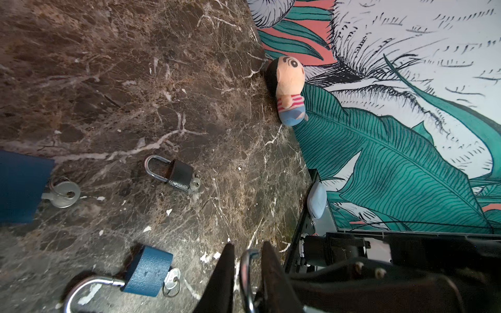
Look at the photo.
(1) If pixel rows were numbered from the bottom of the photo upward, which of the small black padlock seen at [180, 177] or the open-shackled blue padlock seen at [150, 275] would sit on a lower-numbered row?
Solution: the open-shackled blue padlock
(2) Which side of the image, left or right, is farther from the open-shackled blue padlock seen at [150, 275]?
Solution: right
